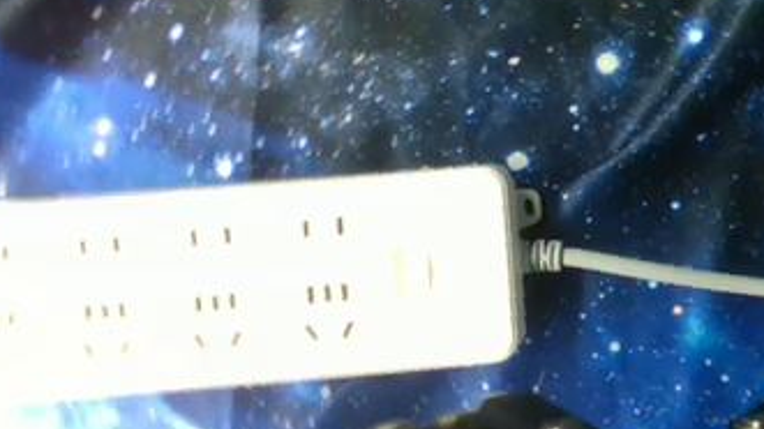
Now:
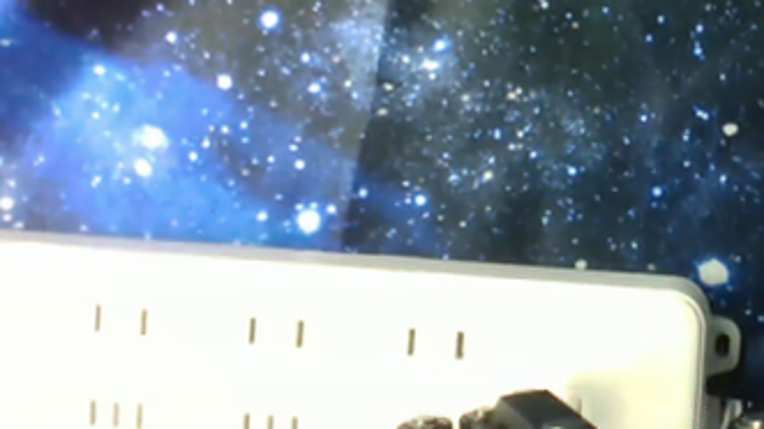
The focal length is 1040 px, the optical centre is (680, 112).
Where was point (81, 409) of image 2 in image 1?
[80, 312]
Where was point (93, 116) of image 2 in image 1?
[58, 117]
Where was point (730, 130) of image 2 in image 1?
[514, 61]
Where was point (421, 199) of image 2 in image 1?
[302, 142]
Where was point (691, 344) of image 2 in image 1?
[505, 209]
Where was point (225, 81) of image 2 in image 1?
[150, 80]
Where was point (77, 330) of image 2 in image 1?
[69, 260]
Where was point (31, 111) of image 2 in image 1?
[12, 121]
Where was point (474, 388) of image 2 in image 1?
[356, 257]
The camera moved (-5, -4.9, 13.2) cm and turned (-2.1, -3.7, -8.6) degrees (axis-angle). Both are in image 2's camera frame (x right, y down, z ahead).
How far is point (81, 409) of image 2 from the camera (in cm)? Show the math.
Same point in image 1: (80, 312)
Lens distortion: small
Corrected for the turn = (80, 312) rotated by (2.1, 3.7, 8.6) degrees = (150, 183)
Shift in y = 183 - 409 = -226 px
Pixels from centre = 183 - 112 = 71 px
Depth = (focal length · move down - pixels from centre · move ahead) / shift = (1040 · (-4.9) - 71 · 13.2) / (-226) = (-5096 - 937.2) / (-226) = -6033.2 / (-226) = 26.7 cm
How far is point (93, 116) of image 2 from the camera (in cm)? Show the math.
Same point in image 1: (58, 117)
Lens distortion: small
Corrected for the turn = (58, 117) rotated by (2.1, 3.7, 8.6) degrees = (153, -6)
Shift in y = -6 - 116 = -122 px
Pixels from centre = -6 - 112 = -118 px
Depth = (focal length · move down - pixels from centre · move ahead) / shift = (1040 · (-4.9) - (-118) · 13.2) / (-122) = (-5096 - (-1557.6)) / (-122) = -3538.4 / (-122) = 29.0 cm
